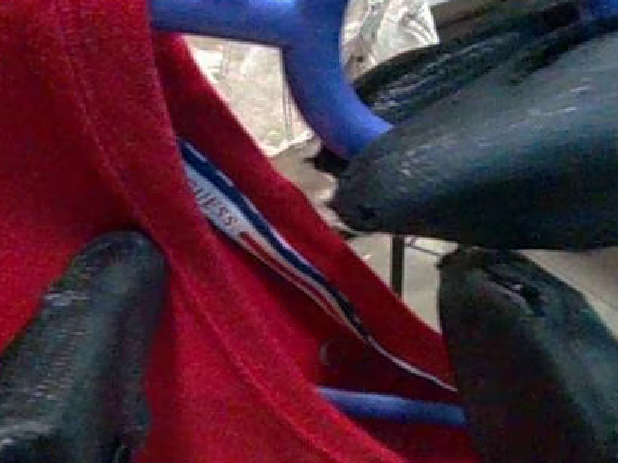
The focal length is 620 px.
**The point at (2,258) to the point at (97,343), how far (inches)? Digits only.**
1.5

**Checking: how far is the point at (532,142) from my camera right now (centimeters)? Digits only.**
8.4

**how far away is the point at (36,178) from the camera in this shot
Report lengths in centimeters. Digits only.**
9.0

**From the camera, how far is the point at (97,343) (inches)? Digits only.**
2.7

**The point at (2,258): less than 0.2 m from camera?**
Yes.

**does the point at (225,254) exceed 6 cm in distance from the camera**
Yes.

